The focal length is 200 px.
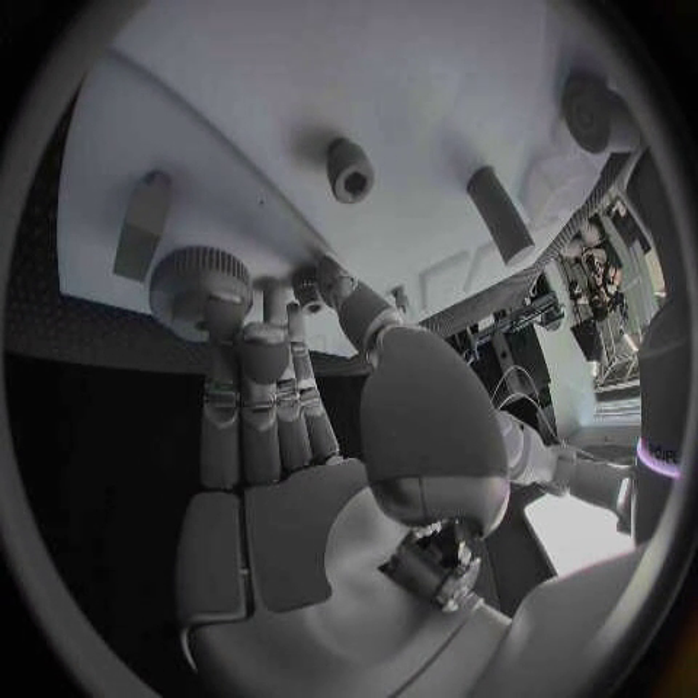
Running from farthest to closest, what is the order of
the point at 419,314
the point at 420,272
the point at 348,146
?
the point at 419,314
the point at 420,272
the point at 348,146

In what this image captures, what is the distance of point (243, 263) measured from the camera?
9.6cm

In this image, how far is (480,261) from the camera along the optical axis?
0.541 ft

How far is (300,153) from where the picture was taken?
48mm

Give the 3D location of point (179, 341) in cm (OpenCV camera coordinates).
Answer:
(-14.2, -0.5, 13.5)

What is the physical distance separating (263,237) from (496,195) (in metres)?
0.110

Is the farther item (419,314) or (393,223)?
(419,314)

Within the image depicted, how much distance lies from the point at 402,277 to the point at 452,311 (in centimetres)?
24.5

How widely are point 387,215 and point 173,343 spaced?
7.28 inches

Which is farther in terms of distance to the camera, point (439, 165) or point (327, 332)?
point (327, 332)

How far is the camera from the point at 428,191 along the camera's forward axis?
2.91 inches

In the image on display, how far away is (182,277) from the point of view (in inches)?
2.84

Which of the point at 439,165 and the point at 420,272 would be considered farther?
the point at 420,272

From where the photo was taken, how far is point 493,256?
163 millimetres

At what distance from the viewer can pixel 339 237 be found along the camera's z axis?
0.088m

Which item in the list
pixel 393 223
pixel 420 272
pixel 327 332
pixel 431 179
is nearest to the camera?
pixel 431 179

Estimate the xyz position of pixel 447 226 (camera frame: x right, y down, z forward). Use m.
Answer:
(0.063, -0.060, 0.101)

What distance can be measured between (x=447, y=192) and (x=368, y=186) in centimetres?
5.6

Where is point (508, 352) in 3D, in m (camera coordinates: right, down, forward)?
(0.916, 0.018, 0.861)

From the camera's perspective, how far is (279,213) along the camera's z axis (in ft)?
0.255

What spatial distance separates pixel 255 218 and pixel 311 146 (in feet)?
0.136

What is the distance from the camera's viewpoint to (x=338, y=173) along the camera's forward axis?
0.147 feet
